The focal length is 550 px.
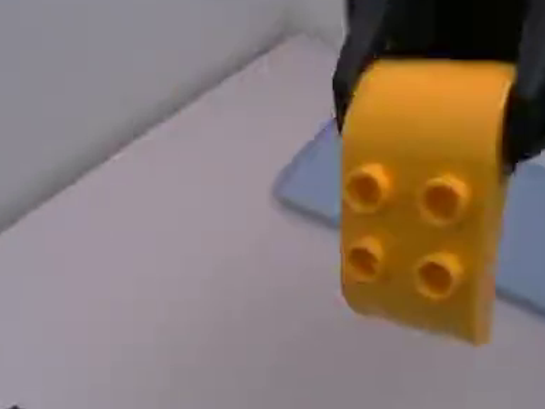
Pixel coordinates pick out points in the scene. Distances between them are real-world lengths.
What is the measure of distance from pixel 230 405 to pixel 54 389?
125mm

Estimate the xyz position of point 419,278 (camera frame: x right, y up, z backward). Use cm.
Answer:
(2.9, -1.4, -10.6)

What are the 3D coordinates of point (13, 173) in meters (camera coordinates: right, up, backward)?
(-0.243, 0.029, -0.535)

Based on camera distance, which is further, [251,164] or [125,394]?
[251,164]

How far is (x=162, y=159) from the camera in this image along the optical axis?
63.3 cm

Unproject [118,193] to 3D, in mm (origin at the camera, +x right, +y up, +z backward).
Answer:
(-157, 11, -578)

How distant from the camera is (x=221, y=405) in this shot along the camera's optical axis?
0.401 m

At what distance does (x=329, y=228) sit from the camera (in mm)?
577

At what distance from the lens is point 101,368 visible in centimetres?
41.3

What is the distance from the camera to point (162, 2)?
2.109 feet

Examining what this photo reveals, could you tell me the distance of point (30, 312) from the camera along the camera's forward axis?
0.447 metres

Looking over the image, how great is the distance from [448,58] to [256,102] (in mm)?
601

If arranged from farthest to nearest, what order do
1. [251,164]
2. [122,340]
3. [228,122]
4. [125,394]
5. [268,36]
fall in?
1. [268,36]
2. [228,122]
3. [251,164]
4. [122,340]
5. [125,394]

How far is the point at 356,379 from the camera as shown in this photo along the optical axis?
434 mm

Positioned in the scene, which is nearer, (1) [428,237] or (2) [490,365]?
(1) [428,237]

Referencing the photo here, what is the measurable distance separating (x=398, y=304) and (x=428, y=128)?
3.6cm

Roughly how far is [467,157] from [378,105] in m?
0.021

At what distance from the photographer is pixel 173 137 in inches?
26.44

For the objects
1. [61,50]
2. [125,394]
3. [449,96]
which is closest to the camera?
[449,96]

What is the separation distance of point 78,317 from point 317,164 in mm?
333

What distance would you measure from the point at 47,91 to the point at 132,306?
0.741ft

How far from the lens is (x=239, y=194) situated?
0.602 m
